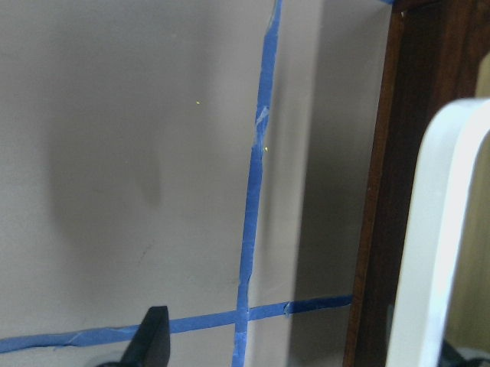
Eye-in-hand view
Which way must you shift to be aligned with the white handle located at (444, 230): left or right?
right

